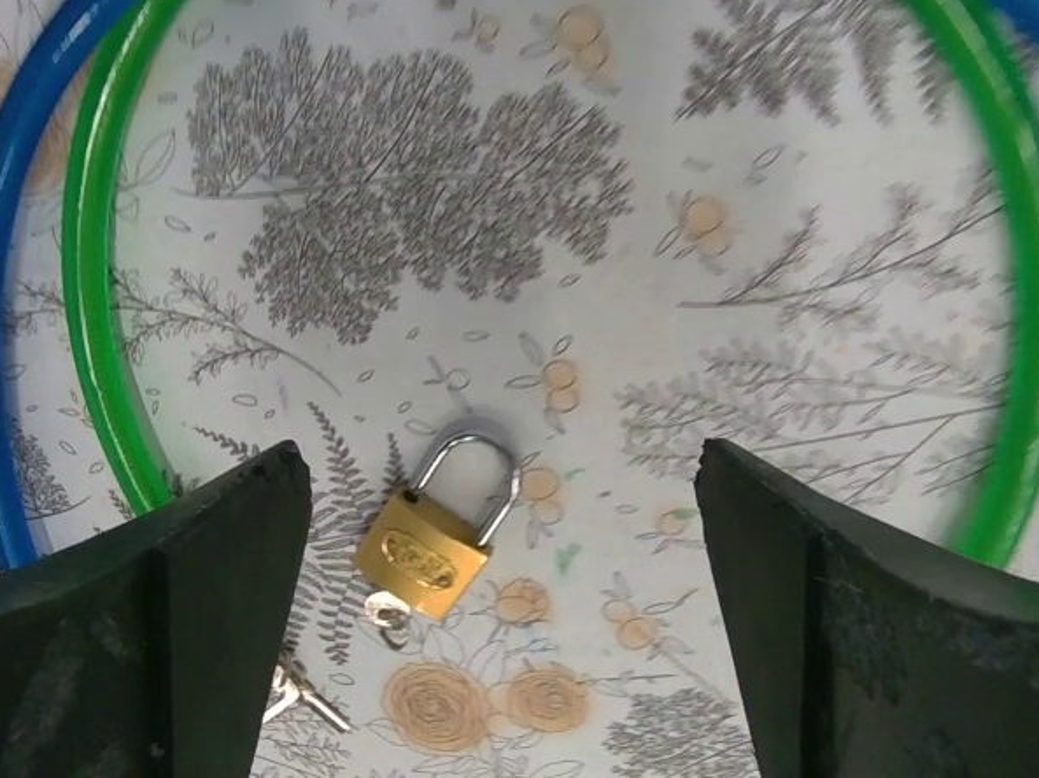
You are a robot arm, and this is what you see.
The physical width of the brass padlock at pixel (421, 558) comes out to 3.7 centimeters.
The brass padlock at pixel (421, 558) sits 23.9 centimeters from the camera.
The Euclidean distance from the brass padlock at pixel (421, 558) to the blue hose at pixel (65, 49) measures 17.8 centimeters.
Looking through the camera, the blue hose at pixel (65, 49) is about 20.7 centimeters away.
